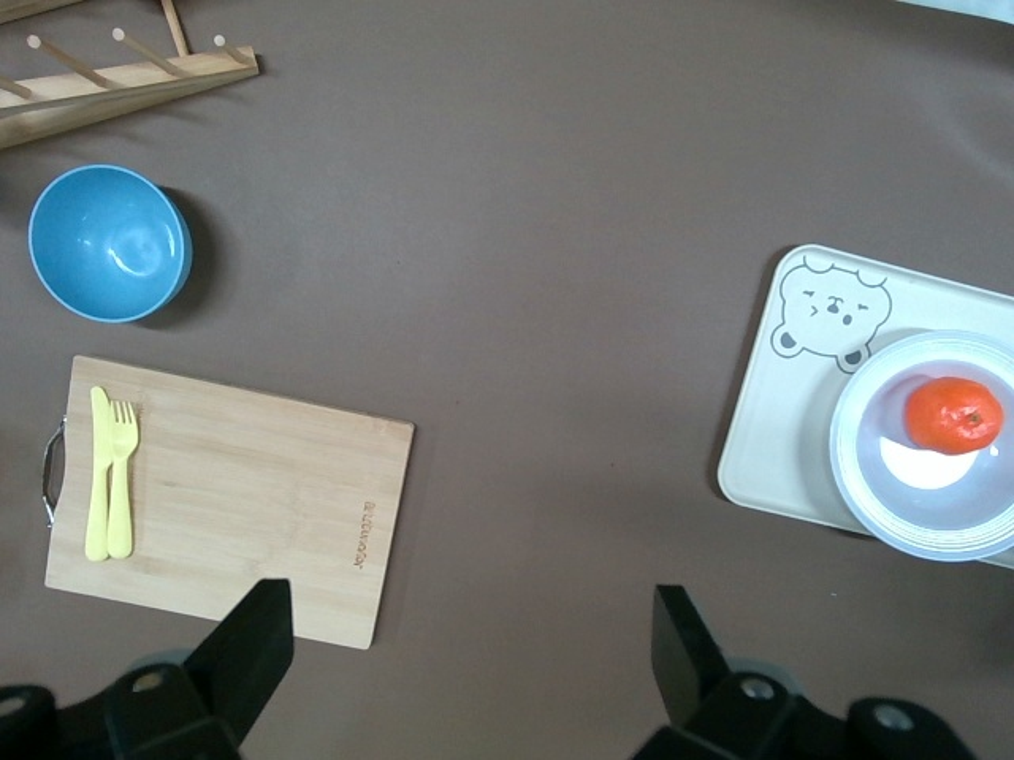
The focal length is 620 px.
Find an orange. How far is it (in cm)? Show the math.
Location: (953, 412)
Opposite edges: (954, 377), (954, 453)
Size in the image = 453 - 377 = 76 px
Physical size ≈ 7.3 cm
Distance from the camera = focal length * physical size / size in the image = 620 * 7.3 / 76 = 59.6 cm
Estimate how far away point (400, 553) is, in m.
0.62
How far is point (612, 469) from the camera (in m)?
0.62
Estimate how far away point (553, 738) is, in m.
0.65
